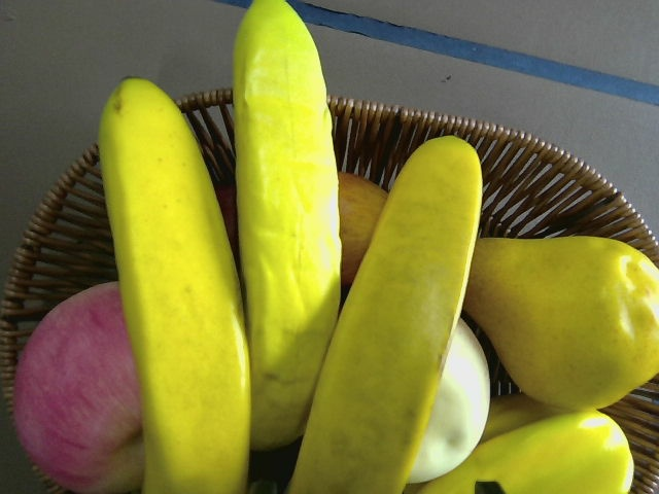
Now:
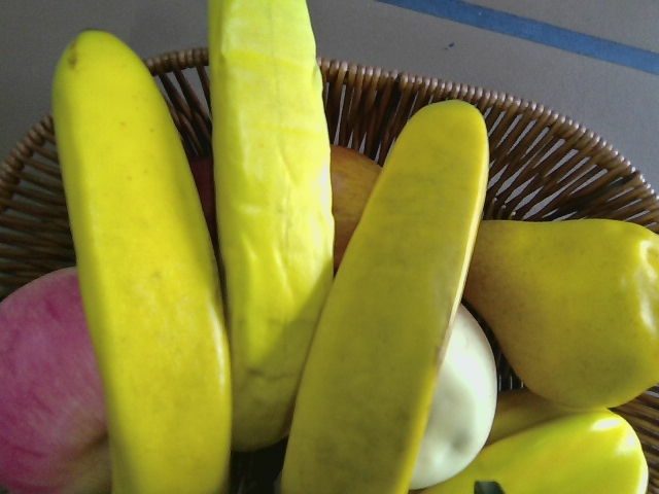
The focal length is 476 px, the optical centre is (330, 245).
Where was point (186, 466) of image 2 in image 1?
[214, 456]
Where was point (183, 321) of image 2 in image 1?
[211, 330]
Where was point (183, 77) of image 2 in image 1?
[208, 114]
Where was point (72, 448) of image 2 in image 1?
[112, 442]
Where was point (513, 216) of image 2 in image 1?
[508, 233]
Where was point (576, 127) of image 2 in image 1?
[561, 153]
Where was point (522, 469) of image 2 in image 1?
[516, 466]
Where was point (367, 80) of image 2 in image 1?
[371, 115]
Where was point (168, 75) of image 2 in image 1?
[194, 113]
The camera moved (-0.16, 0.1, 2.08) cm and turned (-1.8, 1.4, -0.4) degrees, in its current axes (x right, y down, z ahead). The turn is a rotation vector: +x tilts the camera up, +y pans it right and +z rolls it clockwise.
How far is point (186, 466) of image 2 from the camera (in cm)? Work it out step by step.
In image 1: (214, 456)
Lens distortion: small
With the camera's turn undone = (214, 456) rotated by (1.8, -1.4, 0.4) degrees = (202, 439)
Parallax in y = 439 - 466 = -27 px
Pixels from centre = 439 - 245 = 194 px
Depth = (focal length * move down - pixels from centre * move ahead) / parallax = (476 * 0.1 - 194 * 2.08) / (-27) = (47.6 - 403.52) / (-27) = -355.92 / (-27) = 13.2 cm
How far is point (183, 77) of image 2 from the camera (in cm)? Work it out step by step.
In image 1: (208, 114)
Lens distortion: small
With the camera's turn undone = (208, 114) rotated by (1.8, -1.4, 0.4) degrees = (195, 96)
Parallax in y = 96 - 77 = 19 px
Pixels from centre = 96 - 245 = -149 px
Depth = (focal length * move down - pixels from centre * move ahead) / parallax = (476 * 0.1 - (-149) * 2.08) / 19 = (47.6 - (-309.92)) / 19 = 357.52 / 19 = 18.8 cm
